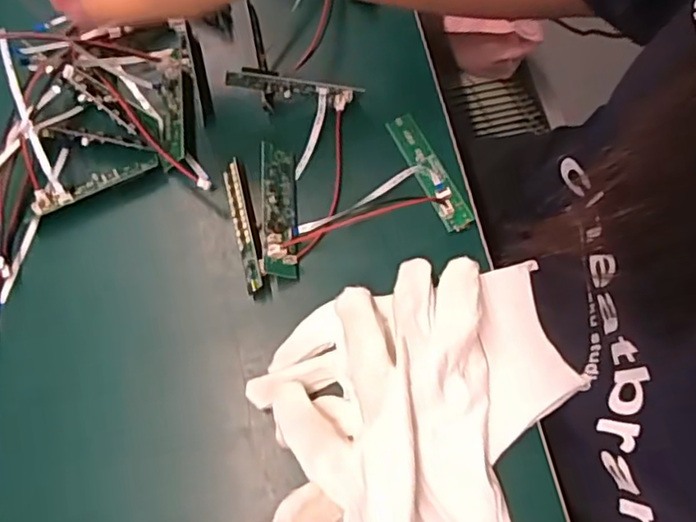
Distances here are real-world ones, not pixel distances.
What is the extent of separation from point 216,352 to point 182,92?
0.163 m

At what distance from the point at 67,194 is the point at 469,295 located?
9.51 inches

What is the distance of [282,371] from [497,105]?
2.645 feet

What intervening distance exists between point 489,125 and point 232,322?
2.485ft

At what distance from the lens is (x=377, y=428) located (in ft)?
1.019

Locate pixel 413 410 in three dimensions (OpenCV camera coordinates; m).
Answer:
(0.034, 0.077, 0.313)

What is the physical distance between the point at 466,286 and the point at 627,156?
10.5 cm

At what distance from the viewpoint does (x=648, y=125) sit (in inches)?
9.41

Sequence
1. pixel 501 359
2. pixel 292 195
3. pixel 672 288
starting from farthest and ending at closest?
pixel 292 195 > pixel 501 359 > pixel 672 288

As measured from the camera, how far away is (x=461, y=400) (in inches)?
12.53

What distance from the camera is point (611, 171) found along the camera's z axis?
9.97 inches

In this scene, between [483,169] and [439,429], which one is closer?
[439,429]

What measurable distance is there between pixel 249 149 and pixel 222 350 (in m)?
0.128

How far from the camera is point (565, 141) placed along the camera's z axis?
52.0cm

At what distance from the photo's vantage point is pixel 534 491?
33.6cm

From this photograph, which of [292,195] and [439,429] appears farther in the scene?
[292,195]

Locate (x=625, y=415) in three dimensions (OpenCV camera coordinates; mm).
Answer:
(132, 74, 287)

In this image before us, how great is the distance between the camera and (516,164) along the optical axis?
0.526 metres

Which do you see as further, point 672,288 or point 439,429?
point 439,429

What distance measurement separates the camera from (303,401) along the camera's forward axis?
32.0 cm

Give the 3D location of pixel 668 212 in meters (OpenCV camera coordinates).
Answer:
(0.128, -0.019, 0.240)

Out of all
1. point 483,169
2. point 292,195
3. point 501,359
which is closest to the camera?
point 501,359

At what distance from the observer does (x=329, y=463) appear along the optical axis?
0.307 meters
